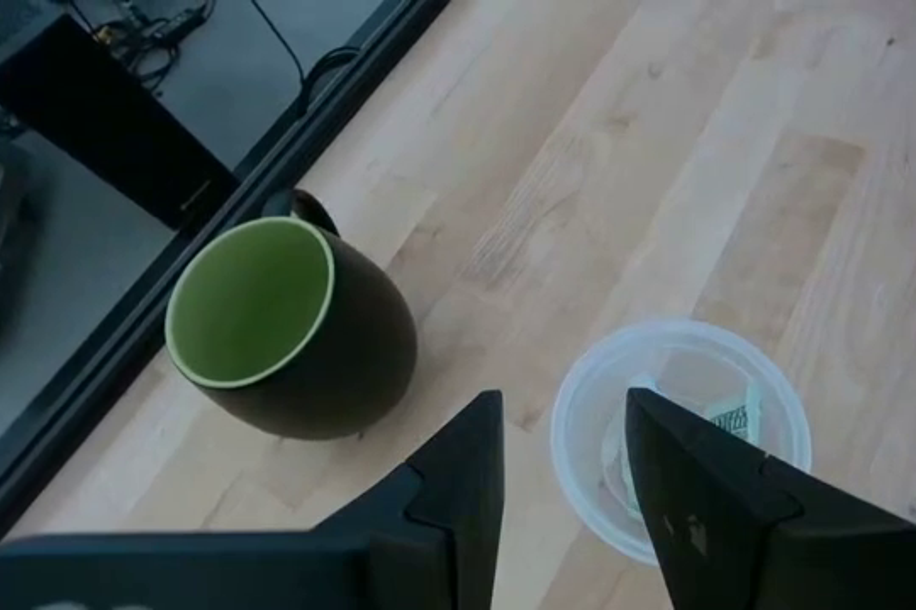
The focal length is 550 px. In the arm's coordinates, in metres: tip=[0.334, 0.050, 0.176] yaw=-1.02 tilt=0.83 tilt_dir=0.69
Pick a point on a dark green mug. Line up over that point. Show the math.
Dark green mug: at (287, 331)
Spot straight below the gripper: (585, 502)
Gap right in the picture ≈ -0.150 m
Gap up in the picture ≈ 0.088 m
Picture right, in the arm's axes = (cos(yaw), sin(yaw)) = (cos(-1.02), sin(-1.02)) = (0.523, -0.852)
Picture up, in the arm's axes = (-sin(yaw), cos(yaw)) = (0.852, 0.523)
Move = gap right * picture right + gap up * picture up = -0.150 * (0.523, -0.852) + 0.088 * (0.852, 0.523) = (-0.003, 0.174) m
Target = tip + move = (0.334, 0.050) + (-0.003, 0.174) = (0.331, 0.224) m
Length of the move = sqrt((-0.003)^2 + 0.174^2) = 0.174 m
Lined up before the move (within 0.02 m)? 0.174 >= 0.02, so no
